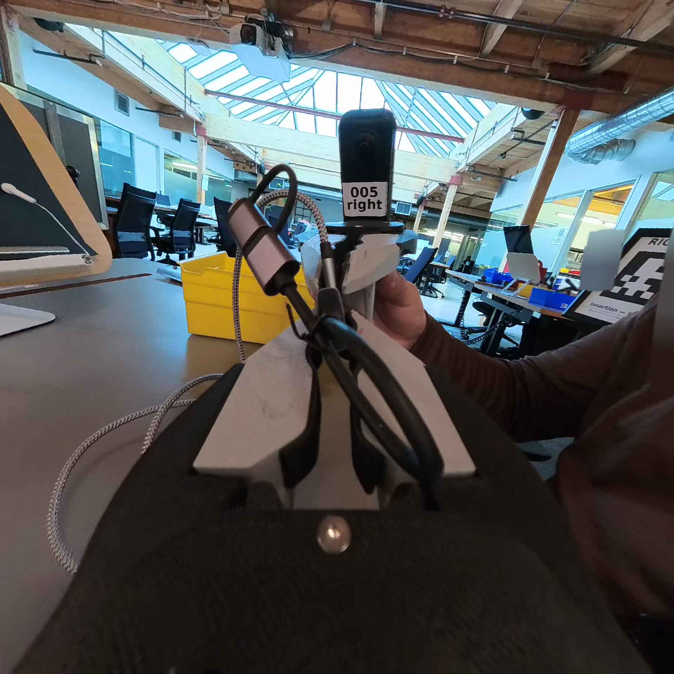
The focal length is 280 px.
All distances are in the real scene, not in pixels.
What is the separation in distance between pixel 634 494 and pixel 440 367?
0.188 m

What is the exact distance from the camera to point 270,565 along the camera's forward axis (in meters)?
0.046

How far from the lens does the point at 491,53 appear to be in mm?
3308

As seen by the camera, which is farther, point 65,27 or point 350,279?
point 65,27

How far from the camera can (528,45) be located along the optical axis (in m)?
3.201

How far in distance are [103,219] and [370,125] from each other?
1042mm

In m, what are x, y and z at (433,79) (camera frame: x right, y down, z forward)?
(1.181, -3.167, 3.478)

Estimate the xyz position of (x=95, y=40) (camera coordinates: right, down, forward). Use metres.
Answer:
(-3.836, -4.711, 4.488)

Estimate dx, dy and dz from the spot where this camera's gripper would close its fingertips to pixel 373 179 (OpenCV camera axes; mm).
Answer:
(31, -119, 88)

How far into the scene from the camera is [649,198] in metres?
3.665

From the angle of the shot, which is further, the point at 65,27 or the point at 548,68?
the point at 65,27

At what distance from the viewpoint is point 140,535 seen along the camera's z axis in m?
0.053

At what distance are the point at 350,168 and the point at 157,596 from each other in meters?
0.267

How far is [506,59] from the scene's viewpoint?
130.35 inches

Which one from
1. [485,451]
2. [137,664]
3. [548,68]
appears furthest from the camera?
[548,68]

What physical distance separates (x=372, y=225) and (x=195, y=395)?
9.21 inches

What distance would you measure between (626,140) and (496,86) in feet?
6.907

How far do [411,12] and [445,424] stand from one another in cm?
490.0

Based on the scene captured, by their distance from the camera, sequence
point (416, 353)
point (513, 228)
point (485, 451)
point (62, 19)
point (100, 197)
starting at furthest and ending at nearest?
point (62, 19) > point (513, 228) > point (100, 197) > point (416, 353) > point (485, 451)

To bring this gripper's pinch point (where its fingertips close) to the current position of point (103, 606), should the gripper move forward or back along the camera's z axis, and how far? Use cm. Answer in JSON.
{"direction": "back", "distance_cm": 11.0}

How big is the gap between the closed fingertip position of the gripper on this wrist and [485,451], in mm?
101

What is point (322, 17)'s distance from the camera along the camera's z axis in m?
3.374

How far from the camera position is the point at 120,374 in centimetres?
29.4

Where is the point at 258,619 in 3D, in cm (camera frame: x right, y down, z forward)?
(-1.1, 4.1, 4.1)

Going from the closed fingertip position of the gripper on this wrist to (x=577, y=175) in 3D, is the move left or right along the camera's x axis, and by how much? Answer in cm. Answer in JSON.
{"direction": "right", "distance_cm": 397.5}

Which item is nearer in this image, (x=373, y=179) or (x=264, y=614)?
(x=264, y=614)

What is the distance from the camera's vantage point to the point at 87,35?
4382 millimetres
